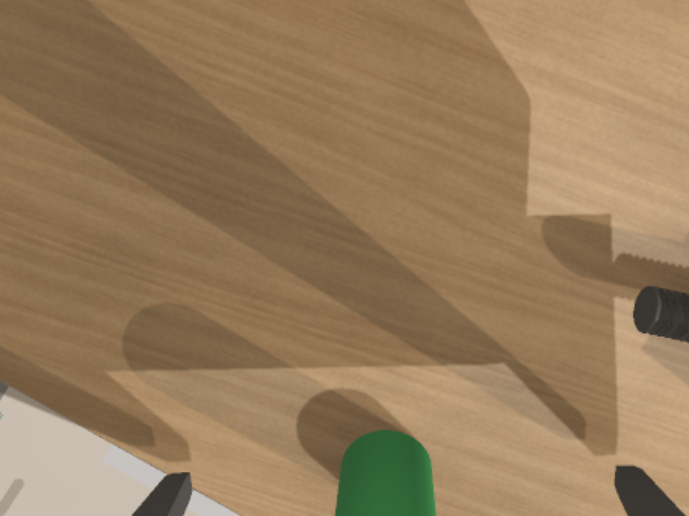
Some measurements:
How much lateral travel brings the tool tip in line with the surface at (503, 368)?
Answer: right: 1.8cm
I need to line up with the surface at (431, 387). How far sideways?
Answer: right: 0.5cm
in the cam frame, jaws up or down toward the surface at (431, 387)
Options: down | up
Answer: up
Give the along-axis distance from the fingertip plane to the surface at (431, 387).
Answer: 0.6cm
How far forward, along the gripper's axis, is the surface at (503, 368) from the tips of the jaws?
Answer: 0.6cm
